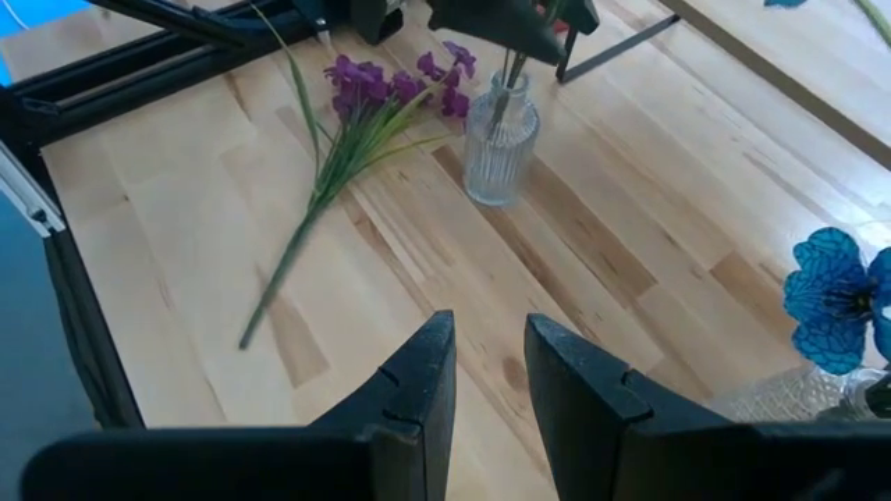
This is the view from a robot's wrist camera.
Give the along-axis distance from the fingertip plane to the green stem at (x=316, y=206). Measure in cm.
The green stem at (x=316, y=206) is 30.6 cm ahead.
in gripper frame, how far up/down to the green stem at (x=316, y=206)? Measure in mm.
It's 52 mm down.
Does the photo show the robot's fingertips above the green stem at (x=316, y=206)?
No.
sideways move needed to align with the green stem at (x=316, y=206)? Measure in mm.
134 mm to the left.
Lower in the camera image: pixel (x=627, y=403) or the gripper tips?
In the camera image, pixel (x=627, y=403) appears lower than the gripper tips.
